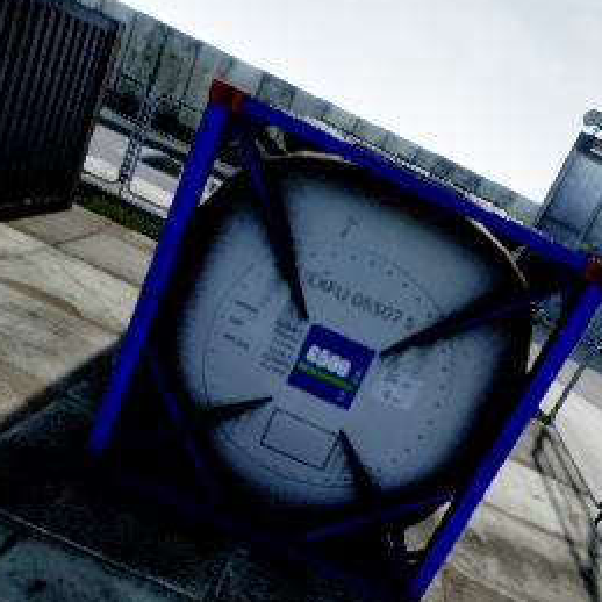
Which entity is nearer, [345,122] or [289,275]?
[289,275]

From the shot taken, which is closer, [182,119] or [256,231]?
[256,231]

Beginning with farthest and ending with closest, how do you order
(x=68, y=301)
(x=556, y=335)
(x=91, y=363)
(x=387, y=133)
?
1. (x=387, y=133)
2. (x=68, y=301)
3. (x=91, y=363)
4. (x=556, y=335)

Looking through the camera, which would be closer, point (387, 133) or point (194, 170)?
point (194, 170)

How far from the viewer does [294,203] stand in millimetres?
5381

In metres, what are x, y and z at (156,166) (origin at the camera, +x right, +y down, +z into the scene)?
(-4.20, -3.76, 22.77)

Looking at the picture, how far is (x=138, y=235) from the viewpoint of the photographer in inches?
526

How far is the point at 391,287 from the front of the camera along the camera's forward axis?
5.30 metres

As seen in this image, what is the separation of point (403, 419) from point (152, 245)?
8599 millimetres

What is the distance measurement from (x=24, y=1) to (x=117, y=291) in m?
3.48

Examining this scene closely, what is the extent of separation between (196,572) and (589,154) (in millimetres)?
25403

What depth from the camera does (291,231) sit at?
538 centimetres

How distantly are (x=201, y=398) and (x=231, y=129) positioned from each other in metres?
1.95

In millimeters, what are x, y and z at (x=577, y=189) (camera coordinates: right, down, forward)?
(9790, -3755, 27305)

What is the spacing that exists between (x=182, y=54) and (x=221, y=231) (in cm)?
2450

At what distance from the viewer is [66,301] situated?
900 centimetres

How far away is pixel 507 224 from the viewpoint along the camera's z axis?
5.07m

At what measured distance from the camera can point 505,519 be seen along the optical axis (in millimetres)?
8297

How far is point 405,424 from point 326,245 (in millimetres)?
1422

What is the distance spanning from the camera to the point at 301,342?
212 inches

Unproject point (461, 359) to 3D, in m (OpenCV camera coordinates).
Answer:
(1.16, 0.44, 5.37)

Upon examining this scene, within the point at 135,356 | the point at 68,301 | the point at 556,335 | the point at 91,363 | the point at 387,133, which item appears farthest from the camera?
the point at 387,133

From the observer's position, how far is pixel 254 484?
5.81m
